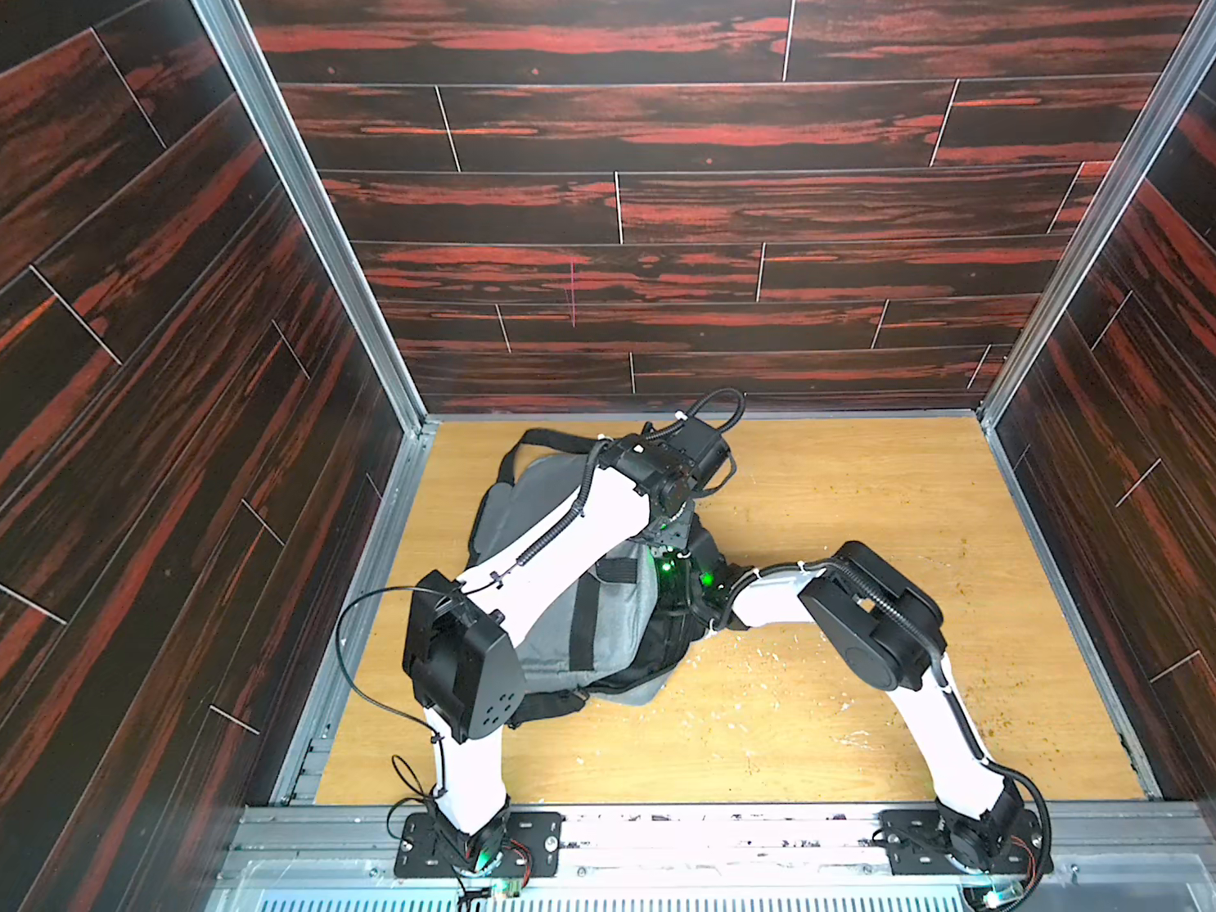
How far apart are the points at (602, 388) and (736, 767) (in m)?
0.718
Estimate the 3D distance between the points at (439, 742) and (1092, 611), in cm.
98.5
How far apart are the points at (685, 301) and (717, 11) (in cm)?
40.5
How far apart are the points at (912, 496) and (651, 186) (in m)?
0.695
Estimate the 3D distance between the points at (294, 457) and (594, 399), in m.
0.538
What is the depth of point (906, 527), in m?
1.059
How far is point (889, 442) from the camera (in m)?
1.192
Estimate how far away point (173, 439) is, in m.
0.666
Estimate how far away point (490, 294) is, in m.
1.016
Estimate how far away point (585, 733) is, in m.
0.848
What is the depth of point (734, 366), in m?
1.146
